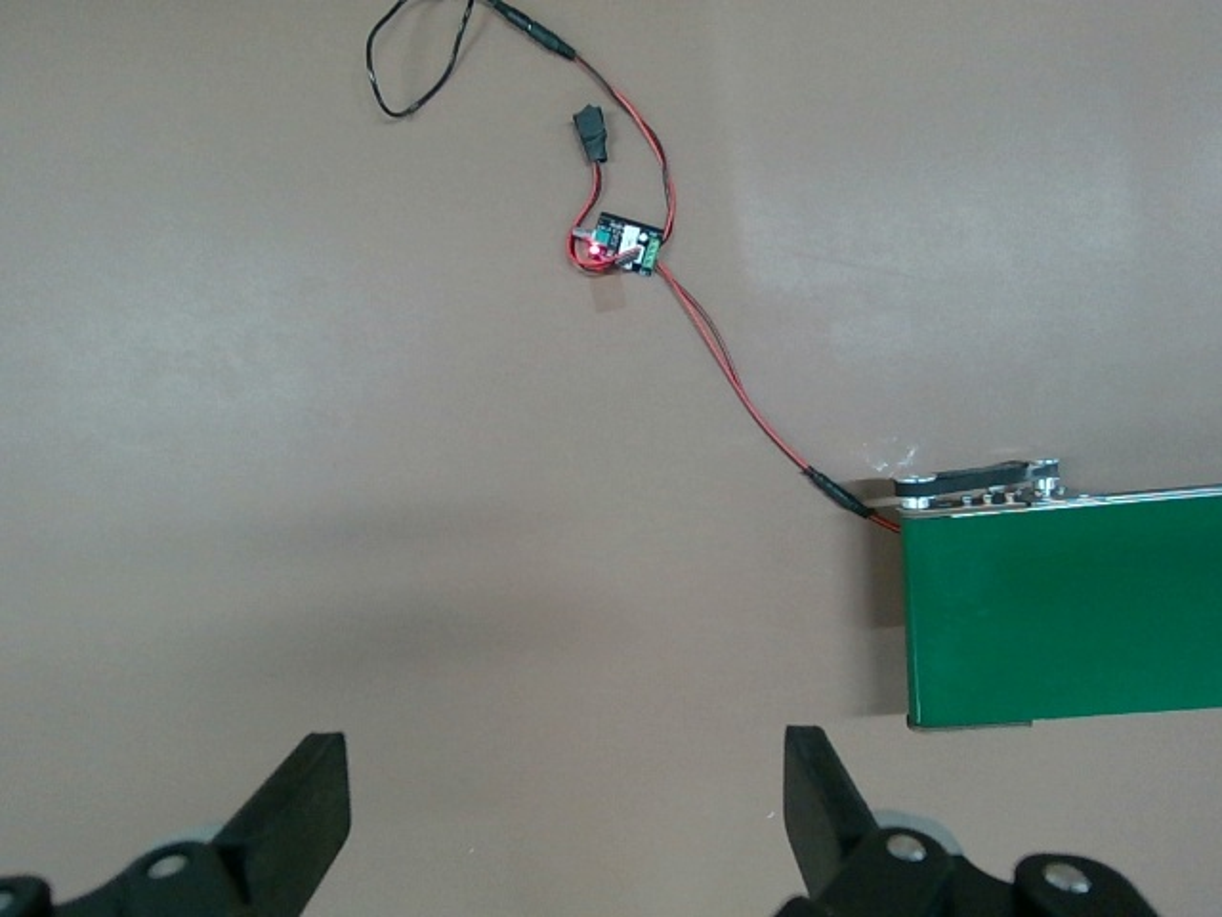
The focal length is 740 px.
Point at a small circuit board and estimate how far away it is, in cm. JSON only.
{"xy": [617, 234], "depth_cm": 54.5}
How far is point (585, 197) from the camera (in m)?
0.552
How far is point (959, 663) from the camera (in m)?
0.509
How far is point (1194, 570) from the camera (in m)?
0.492
